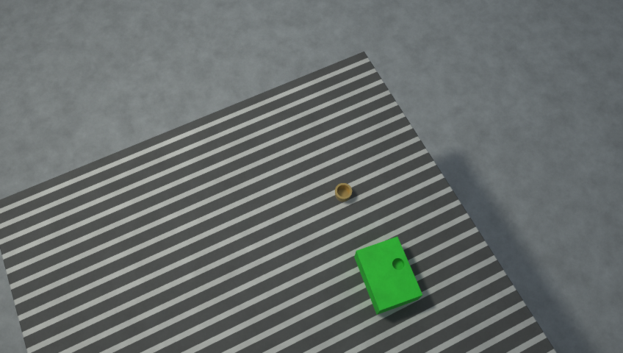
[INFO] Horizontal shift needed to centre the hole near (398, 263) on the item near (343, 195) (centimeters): 18 centimeters
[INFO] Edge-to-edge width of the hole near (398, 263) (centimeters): 2 centimeters
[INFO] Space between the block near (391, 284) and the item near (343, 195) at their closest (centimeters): 11 centimeters
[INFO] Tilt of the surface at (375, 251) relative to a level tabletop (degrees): 0 degrees
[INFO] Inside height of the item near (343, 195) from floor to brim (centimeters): 2 centimeters
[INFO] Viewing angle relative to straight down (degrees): 23 degrees
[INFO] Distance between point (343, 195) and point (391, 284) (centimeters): 21 centimeters
